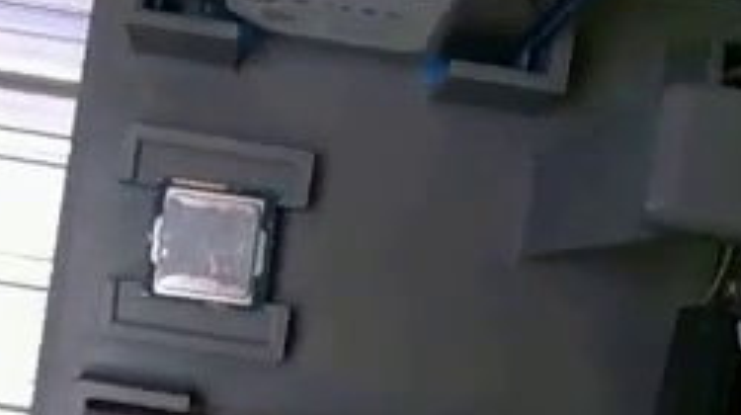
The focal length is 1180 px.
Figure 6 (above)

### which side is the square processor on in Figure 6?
Left.

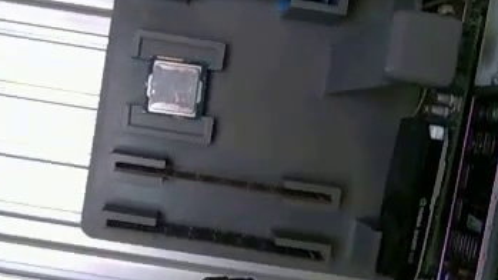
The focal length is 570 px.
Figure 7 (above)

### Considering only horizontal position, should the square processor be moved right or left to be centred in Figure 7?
Right.

